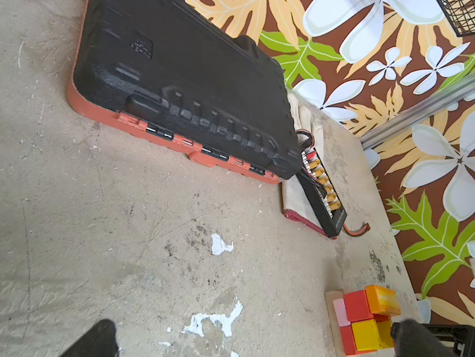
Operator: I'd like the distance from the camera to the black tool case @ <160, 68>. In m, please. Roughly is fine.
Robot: That's 0.26 m.
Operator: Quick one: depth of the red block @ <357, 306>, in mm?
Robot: 361 mm or so.
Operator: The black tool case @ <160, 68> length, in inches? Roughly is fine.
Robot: About 11 in, I think.
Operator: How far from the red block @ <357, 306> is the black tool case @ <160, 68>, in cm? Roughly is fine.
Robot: 33 cm or so.
